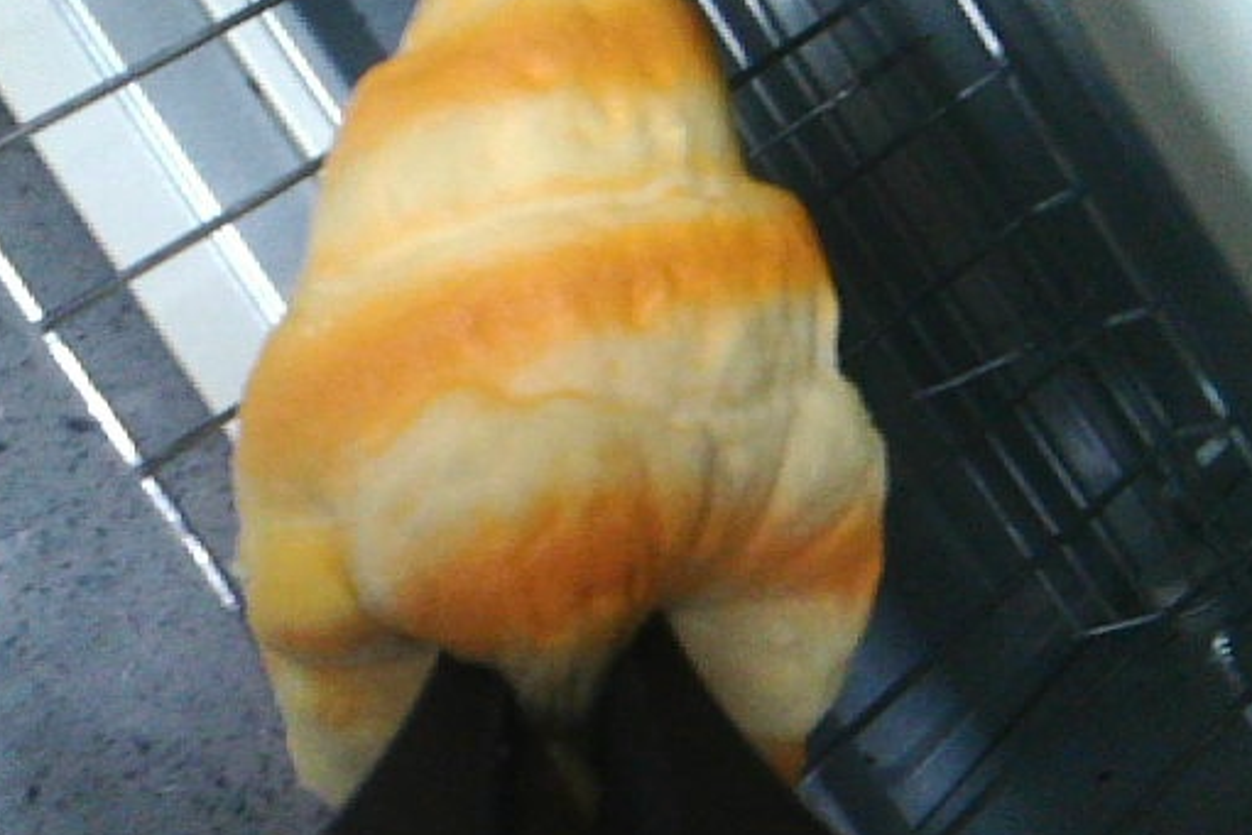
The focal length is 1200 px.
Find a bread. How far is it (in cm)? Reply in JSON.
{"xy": [550, 412], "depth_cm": 10.4}
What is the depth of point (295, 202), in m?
0.210
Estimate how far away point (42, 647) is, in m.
0.218
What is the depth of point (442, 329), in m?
0.107
